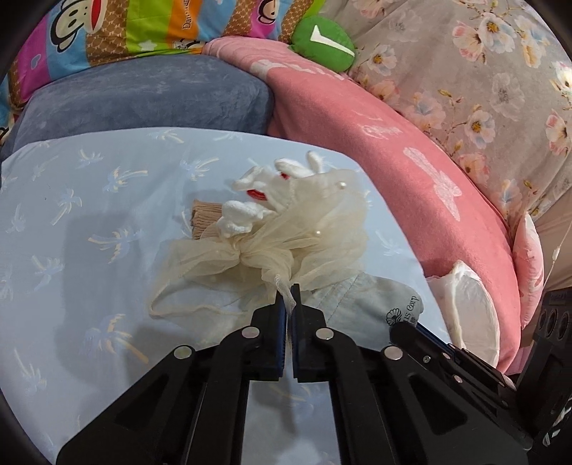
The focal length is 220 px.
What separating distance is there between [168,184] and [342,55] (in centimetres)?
110.7

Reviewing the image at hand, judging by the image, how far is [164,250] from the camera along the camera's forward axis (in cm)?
16.8

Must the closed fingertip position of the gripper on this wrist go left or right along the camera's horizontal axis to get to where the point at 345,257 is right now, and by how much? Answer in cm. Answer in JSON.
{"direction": "right", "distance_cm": 4.1}

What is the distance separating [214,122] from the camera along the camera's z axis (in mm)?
483

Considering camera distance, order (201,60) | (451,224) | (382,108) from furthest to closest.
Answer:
1. (382,108)
2. (201,60)
3. (451,224)

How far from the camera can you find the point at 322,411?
138 mm

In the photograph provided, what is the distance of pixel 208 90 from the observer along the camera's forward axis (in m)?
0.42

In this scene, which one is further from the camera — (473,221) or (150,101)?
(473,221)

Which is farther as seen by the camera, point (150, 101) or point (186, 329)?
point (150, 101)

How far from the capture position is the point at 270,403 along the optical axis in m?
0.13

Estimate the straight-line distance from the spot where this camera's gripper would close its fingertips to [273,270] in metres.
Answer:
0.02

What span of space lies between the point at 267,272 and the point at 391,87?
45.05 inches

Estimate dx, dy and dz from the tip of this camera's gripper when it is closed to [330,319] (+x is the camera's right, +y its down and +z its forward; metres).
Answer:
(0.029, 0.027, 0.017)

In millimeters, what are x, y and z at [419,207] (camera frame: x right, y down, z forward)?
(270, -54, 404)

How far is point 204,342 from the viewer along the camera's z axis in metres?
0.14

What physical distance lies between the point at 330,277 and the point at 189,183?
0.578 ft

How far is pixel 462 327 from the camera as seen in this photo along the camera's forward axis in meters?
0.38

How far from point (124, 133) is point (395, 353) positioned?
1.210 feet

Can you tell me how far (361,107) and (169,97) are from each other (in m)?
0.53

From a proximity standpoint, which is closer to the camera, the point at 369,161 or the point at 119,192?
the point at 119,192

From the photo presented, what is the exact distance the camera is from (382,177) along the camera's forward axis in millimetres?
434

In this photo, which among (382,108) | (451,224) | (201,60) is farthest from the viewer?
(382,108)

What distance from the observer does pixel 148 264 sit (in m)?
0.15

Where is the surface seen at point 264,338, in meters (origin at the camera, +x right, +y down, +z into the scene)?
(-0.010, 0.041, 0.079)

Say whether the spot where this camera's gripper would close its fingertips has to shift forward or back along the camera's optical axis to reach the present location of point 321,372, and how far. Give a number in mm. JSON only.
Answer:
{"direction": "back", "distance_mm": 65}

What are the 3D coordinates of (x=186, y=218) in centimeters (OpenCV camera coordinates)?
(-10.1, -1.4, 19.4)
